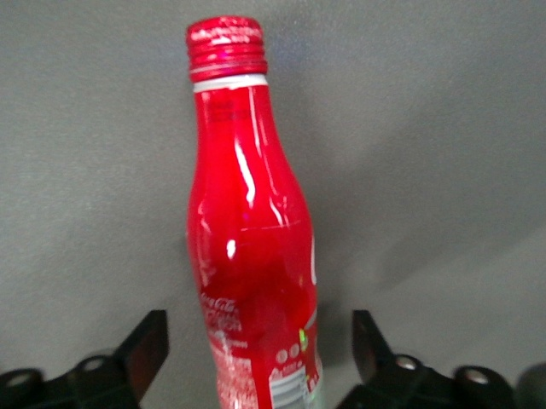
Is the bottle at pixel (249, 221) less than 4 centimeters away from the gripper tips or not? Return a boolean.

False

